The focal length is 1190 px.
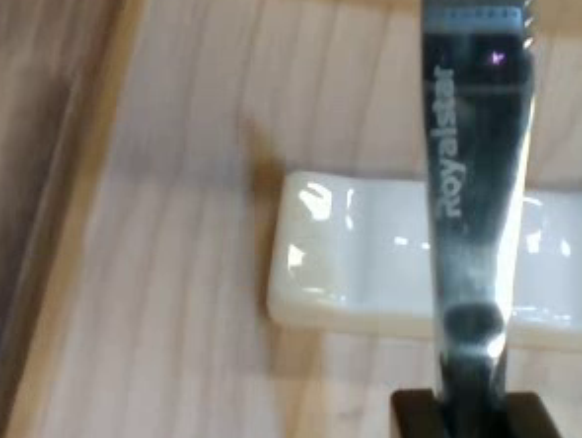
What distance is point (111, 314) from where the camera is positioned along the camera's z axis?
1.163 ft

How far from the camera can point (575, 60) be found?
14.64 inches

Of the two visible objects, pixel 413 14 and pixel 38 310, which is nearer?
pixel 38 310

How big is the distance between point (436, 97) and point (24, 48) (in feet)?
0.415

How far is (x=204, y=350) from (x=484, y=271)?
19.0 cm

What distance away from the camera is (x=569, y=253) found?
33.1 centimetres

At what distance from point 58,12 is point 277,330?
12.5cm

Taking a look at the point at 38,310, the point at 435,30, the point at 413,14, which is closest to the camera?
the point at 435,30

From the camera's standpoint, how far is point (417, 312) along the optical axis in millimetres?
330

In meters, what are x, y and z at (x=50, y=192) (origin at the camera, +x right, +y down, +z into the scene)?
(-0.051, -0.006, 0.252)

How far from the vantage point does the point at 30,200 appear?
0.251 meters

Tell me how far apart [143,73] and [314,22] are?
0.057 meters

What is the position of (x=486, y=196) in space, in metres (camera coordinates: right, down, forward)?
(0.027, -0.003, 0.168)

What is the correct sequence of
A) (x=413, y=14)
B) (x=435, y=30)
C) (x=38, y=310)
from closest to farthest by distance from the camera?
1. (x=435, y=30)
2. (x=38, y=310)
3. (x=413, y=14)

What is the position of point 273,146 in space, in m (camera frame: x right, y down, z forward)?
(-0.006, -0.022, 0.370)

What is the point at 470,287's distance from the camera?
17.0 cm

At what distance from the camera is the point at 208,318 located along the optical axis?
353 mm

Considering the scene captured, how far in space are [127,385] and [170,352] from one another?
0.016 m

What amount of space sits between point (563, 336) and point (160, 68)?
0.150 meters

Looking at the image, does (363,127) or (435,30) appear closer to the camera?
(435,30)

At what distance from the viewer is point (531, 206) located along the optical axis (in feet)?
1.102

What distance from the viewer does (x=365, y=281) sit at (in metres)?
0.333

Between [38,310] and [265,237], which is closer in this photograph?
[38,310]
